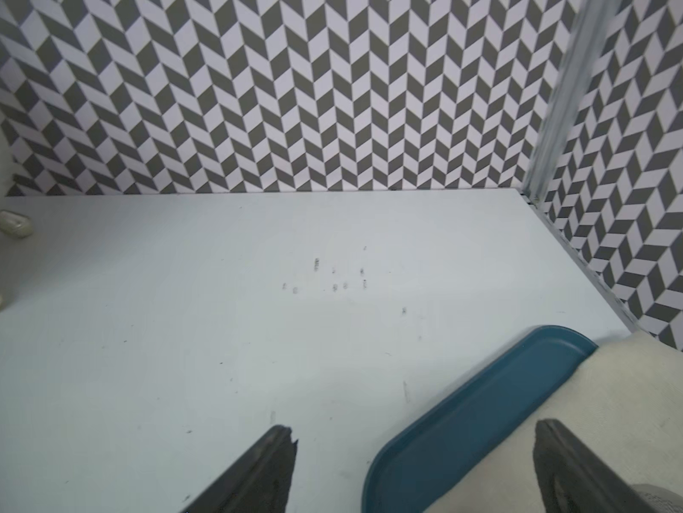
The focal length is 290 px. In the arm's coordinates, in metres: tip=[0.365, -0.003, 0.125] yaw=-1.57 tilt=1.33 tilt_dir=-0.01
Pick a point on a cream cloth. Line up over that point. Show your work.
Cream cloth: pixel (652, 399)
Spot straight below the gripper: below the picture
Error right in the picture ≈ 0.174 m
Error up in the picture ≈ 0.052 m
Picture right, in the arm's axes = (cos(yaw), sin(yaw)) = (cos(-1.57), sin(-1.57)) = (0.001, -1.000)
Picture up, in the arm's axes = (-sin(yaw), cos(yaw)) = (1.000, 0.001)
Move = error right × picture right + error up × picture up = 0.174 × (0.001, -1.000) + 0.052 × (1.000, 0.001) = (0.052, -0.174) m
Goal = tip + move = (0.365, -0.003) + (0.052, -0.174) = (0.417, -0.177) m
Length of the move = √(0.052² + (-0.174)²) = 0.182 m
Already lined up (within 0.02 m)? 0.182 ≥ 0.02, so no
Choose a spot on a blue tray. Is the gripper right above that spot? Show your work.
Blue tray: pixel (476, 399)
Spot straight below the gripper: below the picture
Error right in the picture ≈ 0.065 m
Error up in the picture ≈ 0.060 m
Picture right, in the arm's axes = (cos(yaw), sin(yaw)) = (cos(-1.57), sin(-1.57)) = (0.001, -1.000)
Picture up, in the arm's axes = (-sin(yaw), cos(yaw)) = (1.000, 0.001)
Move = error right × picture right + error up × picture up = 0.065 × (0.001, -1.000) + 0.060 × (1.000, 0.001) = (0.060, -0.065) m
Goal = tip + move = (0.365, -0.003) + (0.060, -0.065) = (0.425, -0.068) m
Length of the move = √(0.060² + (-0.065)²) = 0.088 m
Lined up (within 0.02 m)? 0.088 ≥ 0.02, so no
